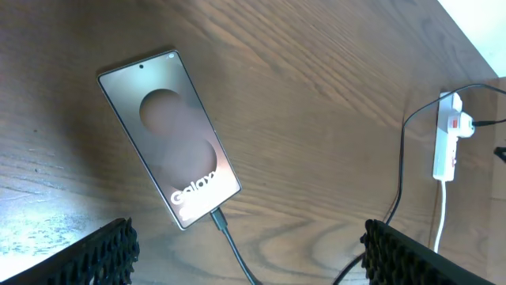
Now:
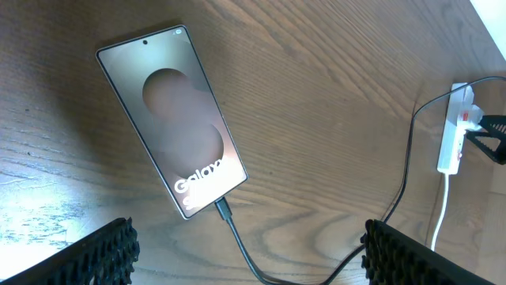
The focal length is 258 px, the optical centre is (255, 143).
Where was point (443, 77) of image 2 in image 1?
[430, 87]
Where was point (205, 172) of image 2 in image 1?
[200, 184]
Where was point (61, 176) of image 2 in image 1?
[65, 190]
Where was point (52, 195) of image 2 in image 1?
[56, 208]
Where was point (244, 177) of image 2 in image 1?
[238, 188]
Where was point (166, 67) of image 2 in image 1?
[161, 88]
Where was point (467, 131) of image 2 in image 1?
[459, 137]
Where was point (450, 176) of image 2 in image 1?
[446, 182]
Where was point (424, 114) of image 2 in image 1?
[413, 122]
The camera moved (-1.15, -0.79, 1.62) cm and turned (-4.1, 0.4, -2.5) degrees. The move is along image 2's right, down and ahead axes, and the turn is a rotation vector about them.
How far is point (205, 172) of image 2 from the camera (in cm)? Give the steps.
Match in image 1: (200, 184)
Lens distortion: small
Without the rotation = (200, 184) rotated by (4.1, -0.4, 2.5) degrees = (197, 163)
Disparity in y = 163 - 172 = -9 px, too small to triangulate
Depth ≈ 25.0 cm
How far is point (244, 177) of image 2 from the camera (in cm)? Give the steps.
Match in image 1: (238, 188)
Lens distortion: small
Without the rotation = (238, 188) rotated by (4.1, -0.4, 2.5) degrees = (235, 168)
Disparity in x = 235 - 244 = -9 px, too small to triangulate
Depth ≈ 27.4 cm
